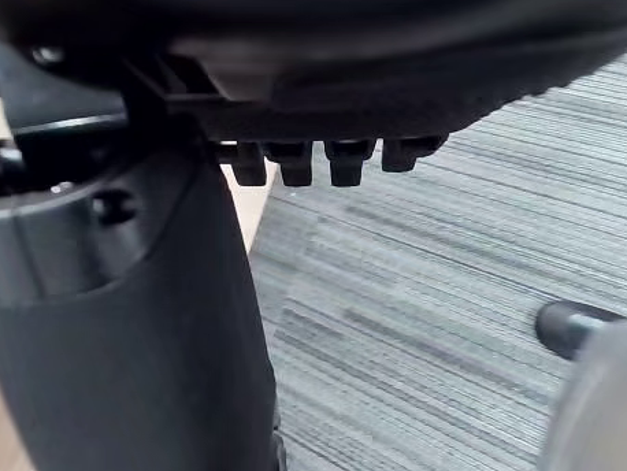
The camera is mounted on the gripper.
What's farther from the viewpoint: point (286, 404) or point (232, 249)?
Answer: I think point (286, 404).
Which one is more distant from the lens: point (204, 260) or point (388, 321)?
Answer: I think point (388, 321).
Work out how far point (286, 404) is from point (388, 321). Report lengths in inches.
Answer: About 7.6 inches, straight-line.
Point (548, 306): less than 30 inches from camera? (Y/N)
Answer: Y
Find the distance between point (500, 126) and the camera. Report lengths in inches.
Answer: It's about 22.9 inches away.
